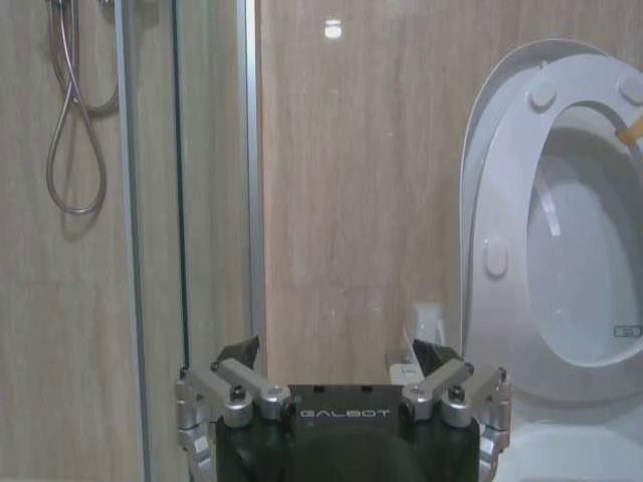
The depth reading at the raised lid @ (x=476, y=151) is 537 millimetres.
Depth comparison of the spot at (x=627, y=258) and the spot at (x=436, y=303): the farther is the spot at (x=436, y=303).
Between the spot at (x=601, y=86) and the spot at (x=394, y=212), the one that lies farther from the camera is the spot at (x=394, y=212).
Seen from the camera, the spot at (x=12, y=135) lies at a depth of 867 millimetres.
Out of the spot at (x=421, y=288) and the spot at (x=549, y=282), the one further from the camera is the spot at (x=421, y=288).
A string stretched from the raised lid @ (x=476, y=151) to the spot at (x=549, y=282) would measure 225 millimetres.
